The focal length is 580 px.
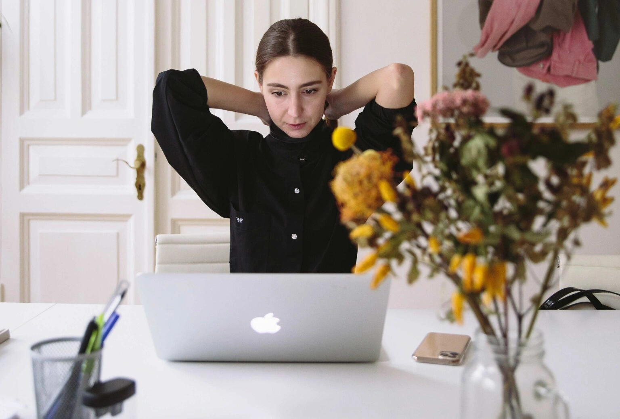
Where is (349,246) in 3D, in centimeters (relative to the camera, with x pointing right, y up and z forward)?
(11, -10, 158)

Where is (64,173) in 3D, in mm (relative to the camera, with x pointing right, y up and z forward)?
(-1139, 166, 2674)

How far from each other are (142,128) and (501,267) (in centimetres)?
238

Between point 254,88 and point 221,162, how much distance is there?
3.61 ft

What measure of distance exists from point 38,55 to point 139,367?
7.18ft

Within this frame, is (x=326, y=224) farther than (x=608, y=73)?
No

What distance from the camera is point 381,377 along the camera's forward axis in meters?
0.92

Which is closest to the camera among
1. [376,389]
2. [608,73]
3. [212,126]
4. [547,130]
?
[547,130]

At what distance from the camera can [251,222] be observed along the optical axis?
156 cm

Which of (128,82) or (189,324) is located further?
(128,82)

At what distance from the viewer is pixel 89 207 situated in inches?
105

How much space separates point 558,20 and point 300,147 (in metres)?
1.57

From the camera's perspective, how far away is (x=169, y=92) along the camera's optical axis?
146 centimetres

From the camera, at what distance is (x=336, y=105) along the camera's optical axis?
62.2 inches

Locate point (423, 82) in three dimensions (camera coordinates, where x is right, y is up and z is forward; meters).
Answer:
(0.51, 0.57, 2.58)

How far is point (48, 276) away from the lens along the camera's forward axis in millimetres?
2707

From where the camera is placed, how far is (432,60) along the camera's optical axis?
2.55m

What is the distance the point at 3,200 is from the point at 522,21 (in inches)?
97.7

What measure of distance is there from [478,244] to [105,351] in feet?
2.56

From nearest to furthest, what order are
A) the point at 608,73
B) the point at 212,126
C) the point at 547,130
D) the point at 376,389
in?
1. the point at 547,130
2. the point at 376,389
3. the point at 212,126
4. the point at 608,73

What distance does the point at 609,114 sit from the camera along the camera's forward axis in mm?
512

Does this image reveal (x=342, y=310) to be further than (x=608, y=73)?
No

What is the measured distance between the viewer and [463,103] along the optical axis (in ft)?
1.68
